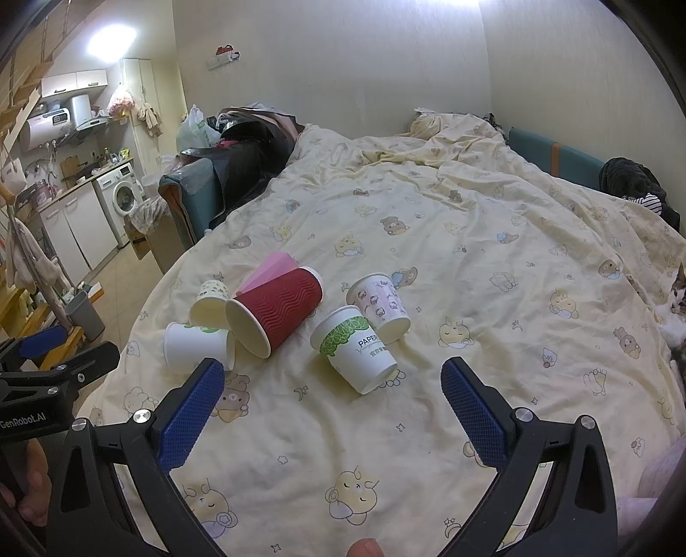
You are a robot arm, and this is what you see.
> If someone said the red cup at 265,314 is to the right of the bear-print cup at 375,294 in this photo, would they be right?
No
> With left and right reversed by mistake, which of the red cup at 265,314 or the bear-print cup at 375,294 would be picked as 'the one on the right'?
The red cup
